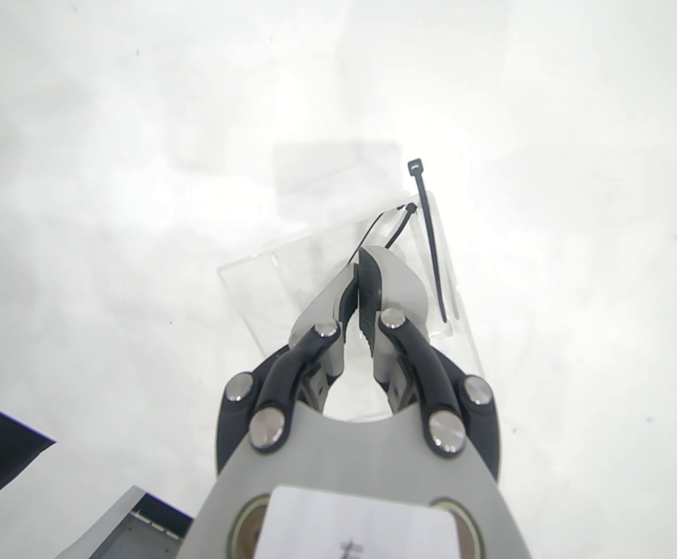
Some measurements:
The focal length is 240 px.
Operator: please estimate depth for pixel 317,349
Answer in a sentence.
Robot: Seen from the camera, pixel 317,349 lies at a depth of 0.078 meters.
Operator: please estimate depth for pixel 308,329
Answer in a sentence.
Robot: Seen from the camera, pixel 308,329 lies at a depth of 0.087 meters.
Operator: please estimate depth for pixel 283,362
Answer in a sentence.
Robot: Seen from the camera, pixel 283,362 lies at a depth of 0.073 meters.
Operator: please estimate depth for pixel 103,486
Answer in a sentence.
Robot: Seen from the camera, pixel 103,486 lies at a depth of 0.223 meters.
